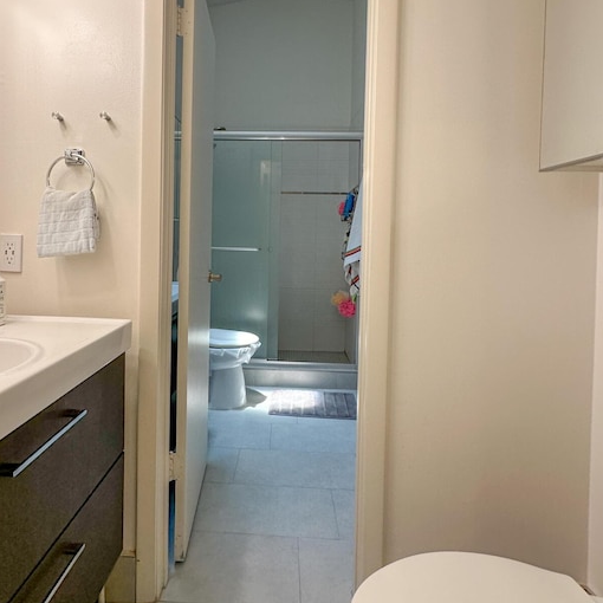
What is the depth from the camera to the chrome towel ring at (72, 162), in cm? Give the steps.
Edges: (45, 173), (95, 173)
Real span parallel to the image plane: about 14.7 cm
Span in the image = 95 - 45 = 50 px
Focal length: about 450 px
Depth = focal length * real span / span in the image = 450 * 14.7 / 50 = 132.3 cm
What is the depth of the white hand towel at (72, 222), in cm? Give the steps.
Edges: (68, 191), (68, 256)
Real span parallel to the image plane: about 19.0 cm
Span in the image = 256 - 191 = 65 px
Depth = focal length * real span / span in the image = 450 * 19.0 / 65 = 131.5 cm
